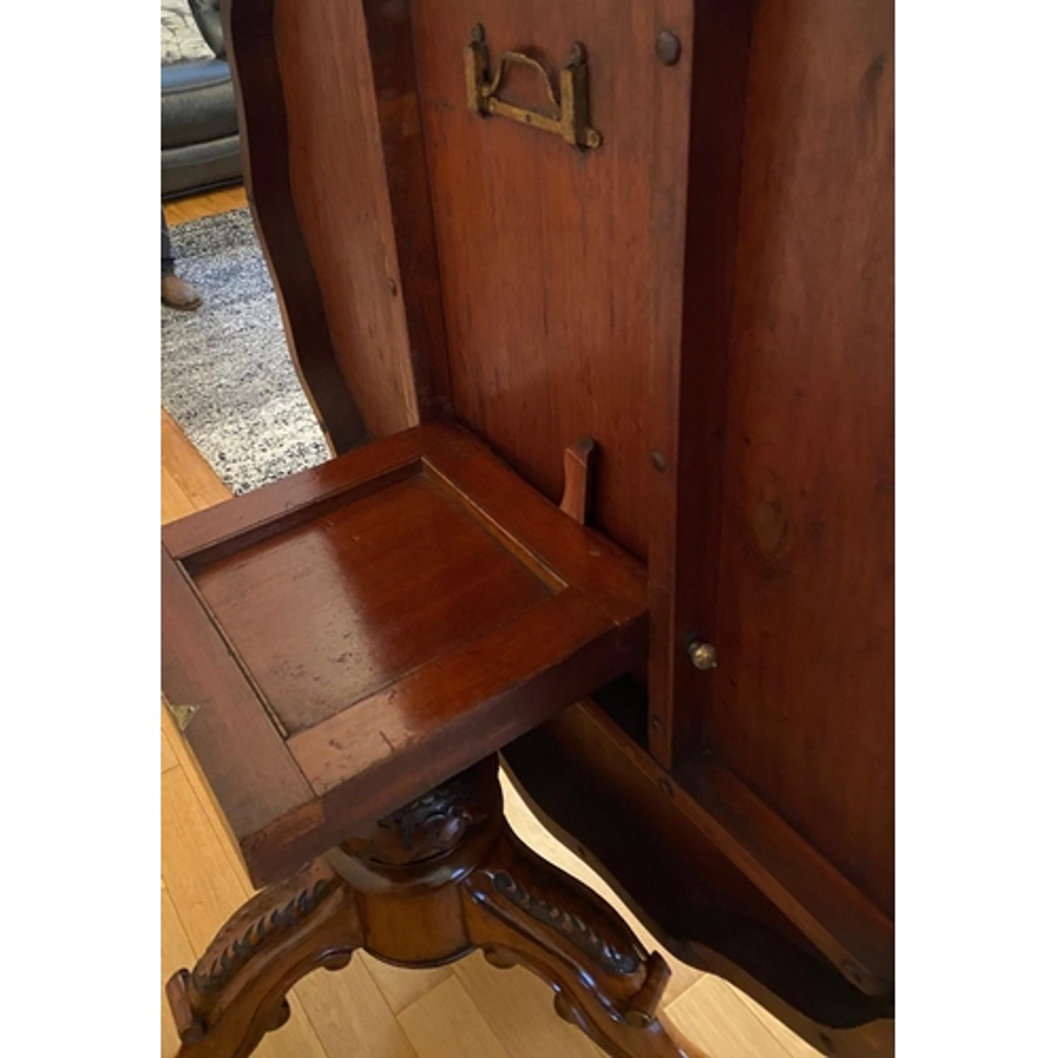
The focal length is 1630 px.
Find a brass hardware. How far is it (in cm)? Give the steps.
Position in the image: (561, 102)
Edges: (464, 60), (602, 138)
Size in pixels = √((602 - 464)² + (138 - 60)²) = 159 px
Physical size ≈ 9.7 cm
Distance = focal length · physical size / size in pixels = 1630 · 9.7 / 159 = 99.4 cm
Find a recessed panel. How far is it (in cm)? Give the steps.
Position in the image: (362, 599)
Edges: (231, 642), (515, 557)
Size in pixels = √((515 - 231)² + (642 - 557)²) = 296 px
Physical size ≈ 20.5 cm
Distance = focal length · physical size / size in pixels = 1630 · 20.5 / 296 = 112.9 cm
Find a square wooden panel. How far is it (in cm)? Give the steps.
Position in the image: (379, 635)
Edges: (189, 728), (599, 538)
Size in pixels = √((599 - 189)² + (728 - 538)²) = 452 px
Physical size ≈ 30.3 cm
Distance = focal length · physical size / size in pixels = 1630 · 30.3 / 452 = 109.3 cm
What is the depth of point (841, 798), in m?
1.02
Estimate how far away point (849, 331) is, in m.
0.88
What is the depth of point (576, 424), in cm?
113.9
